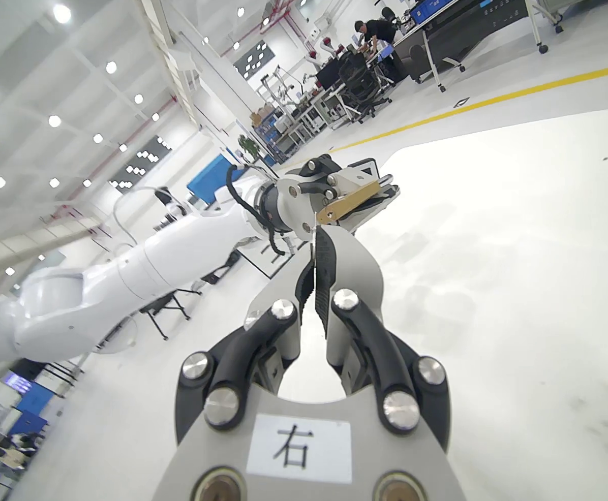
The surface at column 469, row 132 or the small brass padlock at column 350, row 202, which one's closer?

The nearer one is the small brass padlock at column 350, row 202.

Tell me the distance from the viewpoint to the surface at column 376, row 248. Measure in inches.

15.9 in from the camera.

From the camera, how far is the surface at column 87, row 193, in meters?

It's 5.375 m away.

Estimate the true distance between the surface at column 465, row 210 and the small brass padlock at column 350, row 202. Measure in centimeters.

I get 24.2 cm.

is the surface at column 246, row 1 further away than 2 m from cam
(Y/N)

Y.

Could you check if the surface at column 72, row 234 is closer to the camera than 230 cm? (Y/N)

N.

